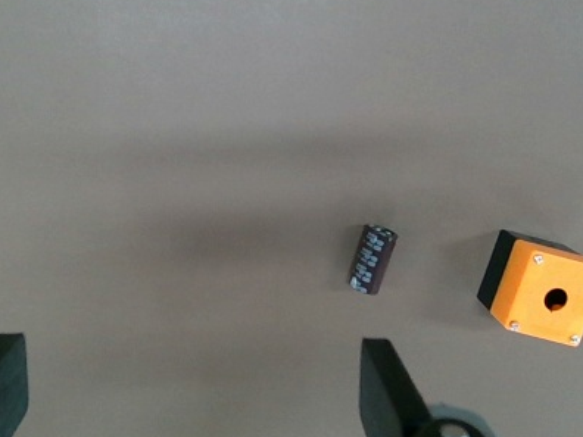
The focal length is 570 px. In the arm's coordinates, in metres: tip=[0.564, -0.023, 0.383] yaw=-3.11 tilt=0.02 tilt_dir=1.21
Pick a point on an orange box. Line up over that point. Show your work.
Orange box: pixel (542, 289)
Going straight down, the gripper lands at: (224, 152)
Offset right in the picture: about 0.281 m
Offset up in the picture: about -0.118 m
Picture right, in the arm's axes = (cos(yaw), sin(yaw)) = (cos(-3.11), sin(-3.11)) = (-1.000, -0.032)
Picture up, in the arm's axes = (-sin(yaw), cos(yaw)) = (0.032, -1.000)
Move = offset right * picture right + offset up * picture up = 0.281 * (-1.000, -0.032) + (-0.118) * (0.032, -1.000) = (-0.285, 0.109) m
New position = tip + move = (0.564, -0.023) + (-0.285, 0.109) = (0.279, 0.086) m
Length of the move = sqrt((-0.285)^2 + 0.109^2) = 0.305 m
Already lined up (within 0.02 m)? 0.305 >= 0.02, so no
